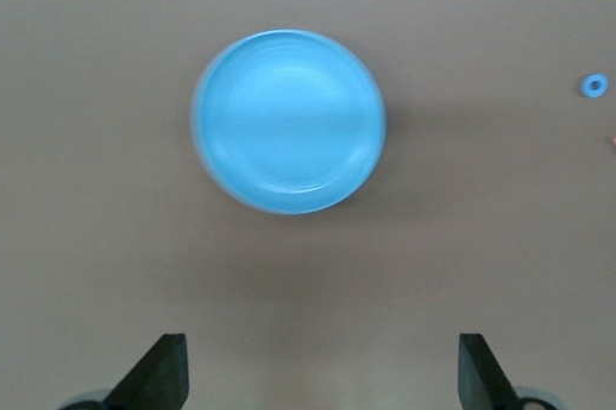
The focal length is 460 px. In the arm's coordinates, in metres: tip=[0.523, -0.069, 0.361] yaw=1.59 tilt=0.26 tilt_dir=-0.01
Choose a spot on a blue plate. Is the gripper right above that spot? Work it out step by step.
Blue plate: pixel (287, 111)
Spot straight below the gripper: (345, 115)
Error right in the image ≈ -0.062 m
Error up in the image ≈ 0.006 m
Image right, in the arm's axes = (cos(yaw), sin(yaw)) = (cos(1.59), sin(1.59)) = (-0.019, 1.000)
Image up, in the arm's axes = (-sin(yaw), cos(yaw)) = (-1.000, -0.019)
Move = error right × image right + error up × image up = -0.062 × (-0.019, 1.000) + 0.006 × (-1.000, -0.019) = (-0.005, -0.062) m
New position = tip + move = (0.523, -0.069) + (-0.005, -0.062) = (0.518, -0.131) m
Length of the move = √((-0.005)² + (-0.062)²) = 0.062 m
Lined up (within 0.02 m)? 0.062 ≥ 0.02, so no
